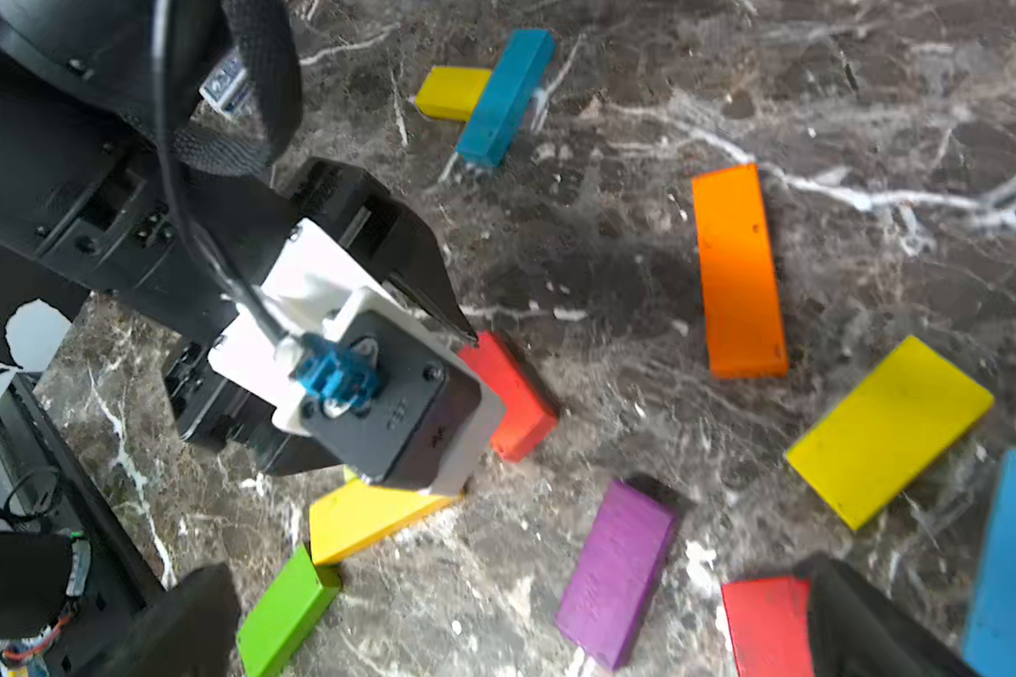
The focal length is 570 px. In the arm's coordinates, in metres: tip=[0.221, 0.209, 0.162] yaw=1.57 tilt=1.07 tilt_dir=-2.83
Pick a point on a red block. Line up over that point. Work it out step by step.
Red block: pixel (766, 606)
Where the gripper would land: (716, 607)
Offset right in the image: about 0.020 m
Offset up in the image: about 0.000 m
Image right, in the arm's axes = (cos(yaw), sin(yaw)) = (cos(1.57), sin(1.57)) = (0.001, 1.000)
Image up, in the arm's axes = (-sin(yaw), cos(yaw)) = (-1.000, 0.001)
Move = offset right * image right + offset up * image up = 0.020 * (0.001, 1.000) + 0.000 * (-1.000, 0.001) = (0.000, 0.020) m
Target = tip + move = (0.221, 0.209) + (0.000, 0.020) = (0.221, 0.229) m
Distance to move = sqrt(0.000^2 + 0.020^2) = 0.02000 m
Lined up to begin with (within 0.02 m)? 0.02000 >= 0.02, so no
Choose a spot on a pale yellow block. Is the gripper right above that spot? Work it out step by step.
Pale yellow block: pixel (918, 404)
Where the gripper would land: (716, 607)
Offset right in the image: about 0.080 m
Offset up in the image: about 0.056 m
Image right, in the arm's axes = (cos(yaw), sin(yaw)) = (cos(1.57), sin(1.57)) = (0.001, 1.000)
Image up, in the arm's axes = (-sin(yaw), cos(yaw)) = (-1.000, 0.001)
Move = offset right * image right + offset up * image up = 0.080 * (0.001, 1.000) + 0.056 * (-1.000, 0.001) = (-0.056, 0.080) m
Target = tip + move = (0.221, 0.209) + (-0.056, 0.080) = (0.165, 0.289) m
Distance to move = sqrt((-0.056)^2 + 0.080^2) = 0.098 m
Lined up (within 0.02 m)? 0.098 >= 0.02, so no
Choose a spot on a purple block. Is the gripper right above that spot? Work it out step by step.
Purple block: pixel (621, 558)
Where the gripper would land: (716, 607)
Offset right in the image: about -0.031 m
Offset up in the image: about 0.016 m
Image right, in the arm's axes = (cos(yaw), sin(yaw)) = (cos(1.57), sin(1.57)) = (0.001, 1.000)
Image up, in the arm's axes = (-sin(yaw), cos(yaw)) = (-1.000, 0.001)
Move = offset right * image right + offset up * image up = -0.031 * (0.001, 1.000) + 0.016 * (-1.000, 0.001) = (-0.016, -0.031) m
Target = tip + move = (0.221, 0.209) + (-0.016, -0.031) = (0.205, 0.178) m
Distance to move = sqrt((-0.016)^2 + (-0.031)^2) = 0.035 m
Lined up (within 0.02 m)? 0.035 >= 0.02, so no
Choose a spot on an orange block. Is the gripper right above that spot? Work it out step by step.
Orange block: pixel (728, 197)
Where the gripper would land: (716, 607)
Offset right in the image: about 0.035 m
Offset up in the image: about 0.151 m
Image right, in the arm's axes = (cos(yaw), sin(yaw)) = (cos(1.57), sin(1.57)) = (0.001, 1.000)
Image up, in the arm's axes = (-sin(yaw), cos(yaw)) = (-1.000, 0.001)
Move = offset right * image right + offset up * image up = 0.035 * (0.001, 1.000) + 0.151 * (-1.000, 0.001) = (-0.151, 0.035) m
Target = tip + move = (0.221, 0.209) + (-0.151, 0.035) = (0.070, 0.244) m
Distance to move = sqrt((-0.151)^2 + 0.035^2) = 0.155 m
Lined up (within 0.02 m)? 0.155 >= 0.02, so no
